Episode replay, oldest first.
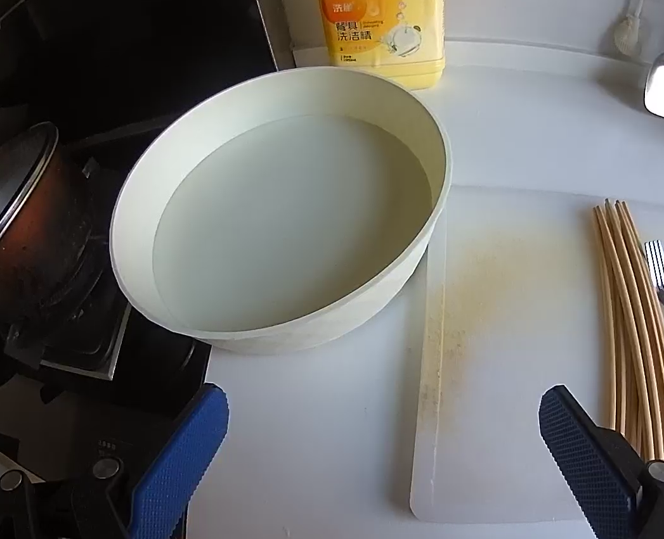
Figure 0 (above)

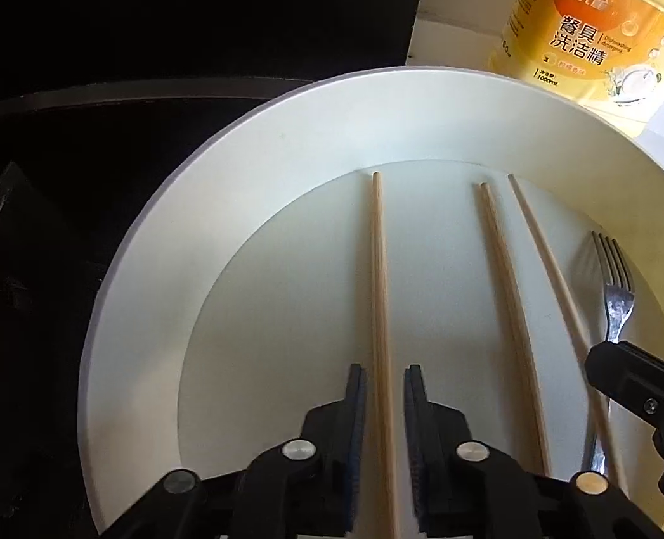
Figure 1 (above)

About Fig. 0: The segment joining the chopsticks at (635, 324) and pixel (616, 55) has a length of forty-one centimetres.
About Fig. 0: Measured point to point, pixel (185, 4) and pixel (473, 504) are fifty-five centimetres apart.
